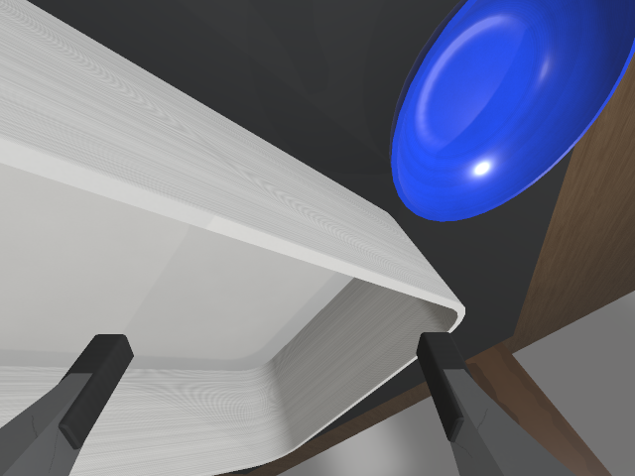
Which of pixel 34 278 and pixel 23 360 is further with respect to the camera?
pixel 23 360

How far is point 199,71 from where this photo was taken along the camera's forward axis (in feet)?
0.414

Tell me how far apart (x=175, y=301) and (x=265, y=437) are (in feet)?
0.479

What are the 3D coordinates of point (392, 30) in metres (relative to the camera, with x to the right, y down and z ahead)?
(0.034, -0.093, 0.140)

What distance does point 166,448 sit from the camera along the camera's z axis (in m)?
0.215

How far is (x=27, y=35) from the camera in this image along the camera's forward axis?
0.272 ft

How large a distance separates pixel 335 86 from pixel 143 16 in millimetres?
80

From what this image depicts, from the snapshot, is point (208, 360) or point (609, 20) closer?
point (609, 20)

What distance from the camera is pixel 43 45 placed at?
0.277ft

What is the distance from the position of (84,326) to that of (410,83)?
0.739 feet

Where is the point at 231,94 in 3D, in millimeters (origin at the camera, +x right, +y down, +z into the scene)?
(-37, -62, 136)

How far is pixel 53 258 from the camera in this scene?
156 millimetres

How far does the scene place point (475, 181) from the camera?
0.205 meters

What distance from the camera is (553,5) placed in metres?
0.147

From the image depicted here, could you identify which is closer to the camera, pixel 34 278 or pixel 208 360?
pixel 34 278

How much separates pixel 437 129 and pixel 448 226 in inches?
4.03

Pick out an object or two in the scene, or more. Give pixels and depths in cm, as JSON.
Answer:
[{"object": "bowl", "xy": [503, 98], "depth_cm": 18.3}, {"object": "bin", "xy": [180, 288], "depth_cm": 19.9}]

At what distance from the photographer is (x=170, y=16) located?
0.112m
